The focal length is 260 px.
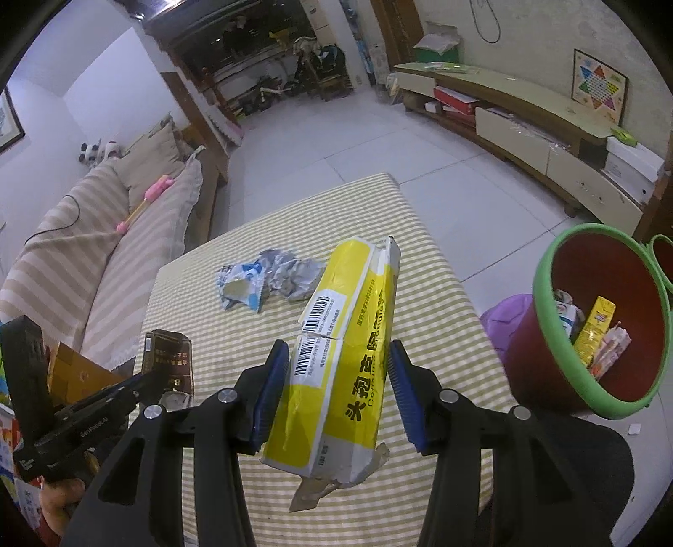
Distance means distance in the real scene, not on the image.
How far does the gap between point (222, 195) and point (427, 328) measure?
1.875 meters

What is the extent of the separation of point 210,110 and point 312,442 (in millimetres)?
3140

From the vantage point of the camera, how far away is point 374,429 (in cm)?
9.2

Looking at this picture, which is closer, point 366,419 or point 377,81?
point 366,419

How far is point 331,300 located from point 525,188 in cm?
123.1

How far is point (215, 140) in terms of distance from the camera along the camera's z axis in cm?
199.4

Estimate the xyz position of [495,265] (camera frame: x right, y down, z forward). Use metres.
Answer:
(0.536, -0.061, 0.750)

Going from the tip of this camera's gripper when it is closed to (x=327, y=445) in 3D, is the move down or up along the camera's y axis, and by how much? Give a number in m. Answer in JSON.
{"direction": "down", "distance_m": 0.024}

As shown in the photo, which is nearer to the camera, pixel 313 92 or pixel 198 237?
pixel 198 237

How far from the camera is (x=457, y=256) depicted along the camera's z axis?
0.817 metres

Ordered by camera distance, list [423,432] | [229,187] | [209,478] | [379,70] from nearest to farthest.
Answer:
[209,478]
[423,432]
[229,187]
[379,70]

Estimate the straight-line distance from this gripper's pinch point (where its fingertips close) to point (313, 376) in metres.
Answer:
0.033

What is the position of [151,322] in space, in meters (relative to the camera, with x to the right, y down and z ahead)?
(-0.364, 0.077, 0.410)

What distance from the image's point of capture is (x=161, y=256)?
0.702 m

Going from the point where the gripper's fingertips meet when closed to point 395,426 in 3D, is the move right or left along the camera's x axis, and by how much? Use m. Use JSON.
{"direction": "right", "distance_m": 0.054}

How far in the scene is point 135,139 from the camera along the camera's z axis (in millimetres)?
1294

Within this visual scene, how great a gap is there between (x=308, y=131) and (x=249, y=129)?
1.417 metres

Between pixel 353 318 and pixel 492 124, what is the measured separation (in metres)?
1.355

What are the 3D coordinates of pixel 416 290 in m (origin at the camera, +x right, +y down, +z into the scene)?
(0.091, 0.007, 0.285)

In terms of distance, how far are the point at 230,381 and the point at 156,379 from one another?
0.127 meters

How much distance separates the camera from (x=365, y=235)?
1.171 feet

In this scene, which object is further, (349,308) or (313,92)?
(313,92)

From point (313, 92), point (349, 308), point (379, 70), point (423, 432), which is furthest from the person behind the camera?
point (313, 92)

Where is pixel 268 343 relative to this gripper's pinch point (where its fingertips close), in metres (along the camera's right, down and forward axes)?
(-0.083, 0.036, 0.174)

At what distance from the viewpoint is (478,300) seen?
2.317 ft

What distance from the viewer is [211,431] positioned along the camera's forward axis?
0.060 meters

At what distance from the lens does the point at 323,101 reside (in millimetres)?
2517
